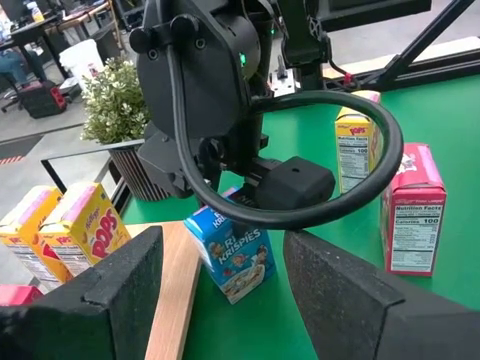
the blue cereal box seen at (233, 244) offset from gripper (L/R) (meters) = 0.03 right
gripper advance to level with the yellow box seen at (84, 231) (meters) = 0.20
side shift to align with the yellow box seen at (84, 231) (meters) = 0.12 left
the potted plant fingertip range (meters) = 0.41
required vertical TCP shift to the blue cereal box seen at (233, 244), wrist frame (meters) = 0.12 down
the blue cereal box seen at (233, 244) offset from the gripper tips along pointing direction (meters) = 0.20
